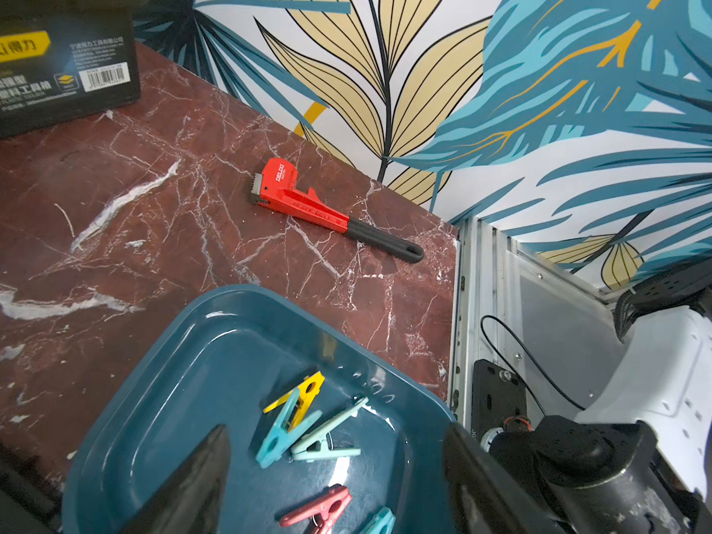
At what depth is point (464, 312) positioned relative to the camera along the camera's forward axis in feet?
1.32

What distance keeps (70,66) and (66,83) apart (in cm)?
1.6

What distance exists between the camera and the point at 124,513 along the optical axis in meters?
0.17

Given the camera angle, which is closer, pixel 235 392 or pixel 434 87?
pixel 235 392

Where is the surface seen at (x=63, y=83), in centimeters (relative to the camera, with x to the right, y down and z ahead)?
(-25.4, -14.9, 24.1)

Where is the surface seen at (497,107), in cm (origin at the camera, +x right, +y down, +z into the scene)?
(16.2, -17.2, 35.7)

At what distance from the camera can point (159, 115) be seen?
1.044ft

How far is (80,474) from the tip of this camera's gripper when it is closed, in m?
0.15

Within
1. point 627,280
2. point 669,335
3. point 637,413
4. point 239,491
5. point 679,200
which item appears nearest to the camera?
point 239,491

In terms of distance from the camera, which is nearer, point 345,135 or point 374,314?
point 374,314

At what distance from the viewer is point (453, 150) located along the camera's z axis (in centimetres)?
41.2

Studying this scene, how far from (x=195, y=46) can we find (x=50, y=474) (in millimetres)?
444

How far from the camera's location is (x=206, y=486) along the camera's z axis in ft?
0.25

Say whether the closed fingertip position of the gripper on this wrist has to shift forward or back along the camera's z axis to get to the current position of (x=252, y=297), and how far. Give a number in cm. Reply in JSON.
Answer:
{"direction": "forward", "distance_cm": 12.8}

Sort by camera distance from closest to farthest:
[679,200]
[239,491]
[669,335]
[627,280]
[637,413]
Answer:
[239,491] → [637,413] → [669,335] → [679,200] → [627,280]

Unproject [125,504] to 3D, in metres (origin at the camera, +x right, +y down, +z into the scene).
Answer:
(-0.143, 0.138, 0.176)

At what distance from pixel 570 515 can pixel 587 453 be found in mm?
40

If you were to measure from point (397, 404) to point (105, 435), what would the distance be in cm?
21.3

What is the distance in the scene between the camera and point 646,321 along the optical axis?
34.2cm

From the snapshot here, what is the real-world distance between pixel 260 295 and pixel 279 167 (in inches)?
6.73

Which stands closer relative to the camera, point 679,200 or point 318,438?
point 318,438

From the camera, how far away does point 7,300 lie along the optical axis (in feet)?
0.66

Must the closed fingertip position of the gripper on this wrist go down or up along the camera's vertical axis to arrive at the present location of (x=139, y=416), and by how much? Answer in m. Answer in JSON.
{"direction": "down", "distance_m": 0.043}

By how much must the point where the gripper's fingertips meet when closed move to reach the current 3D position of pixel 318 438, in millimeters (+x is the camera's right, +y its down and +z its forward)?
(-25, 82, 150)

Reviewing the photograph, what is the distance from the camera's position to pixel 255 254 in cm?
30.3

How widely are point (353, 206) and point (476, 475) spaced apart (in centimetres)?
33.8

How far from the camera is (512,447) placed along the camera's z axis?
0.29m
